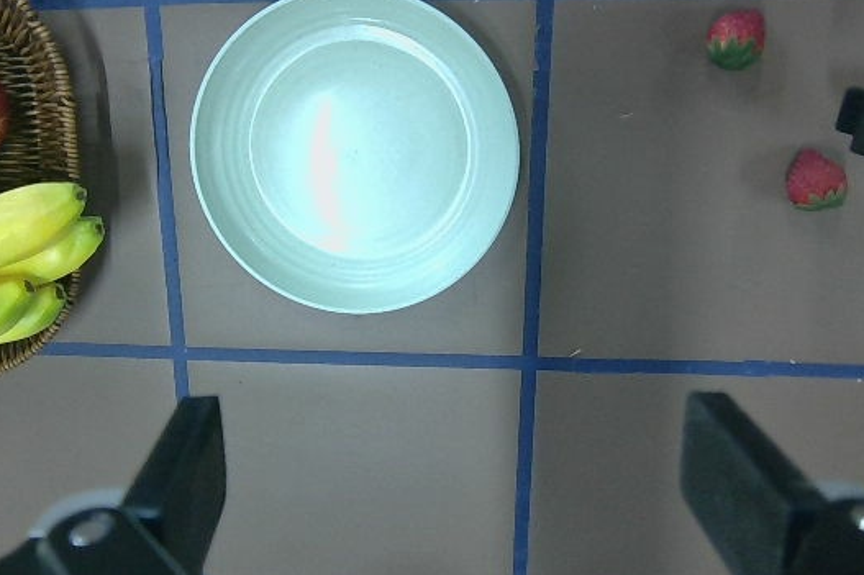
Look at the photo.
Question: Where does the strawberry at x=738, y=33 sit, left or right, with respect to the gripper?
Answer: right

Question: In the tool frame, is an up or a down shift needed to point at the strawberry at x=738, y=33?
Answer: up

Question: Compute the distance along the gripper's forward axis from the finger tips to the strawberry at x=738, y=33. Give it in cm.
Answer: approximately 29.5 centimeters

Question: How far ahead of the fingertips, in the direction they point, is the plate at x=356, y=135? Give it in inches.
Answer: approximately 12.9 inches

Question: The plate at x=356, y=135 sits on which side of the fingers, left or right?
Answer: left

